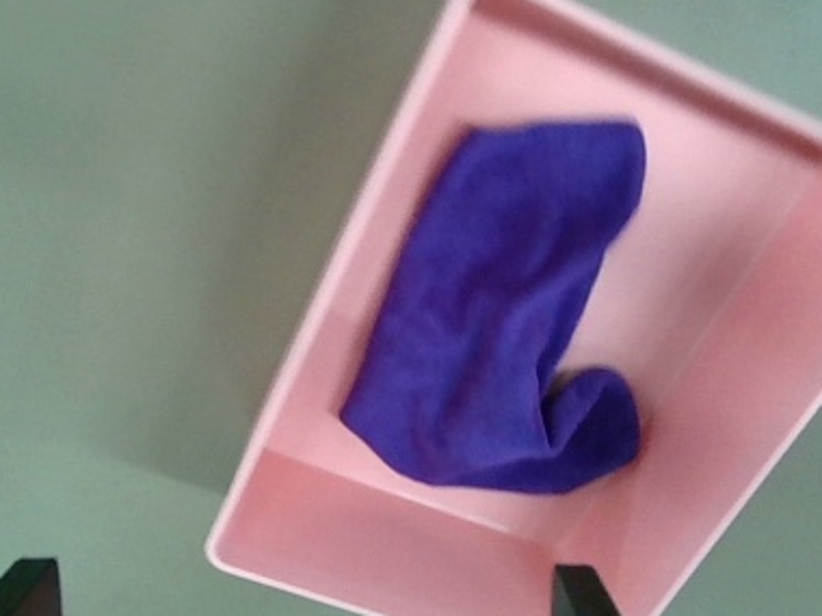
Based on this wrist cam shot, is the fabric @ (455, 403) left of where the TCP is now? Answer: No
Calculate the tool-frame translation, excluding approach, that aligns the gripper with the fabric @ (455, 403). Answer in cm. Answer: Shift 6.2 centimetres right and 4.8 centimetres down.
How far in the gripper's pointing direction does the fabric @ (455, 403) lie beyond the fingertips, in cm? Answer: The fabric @ (455, 403) is 31.1 centimetres ahead.
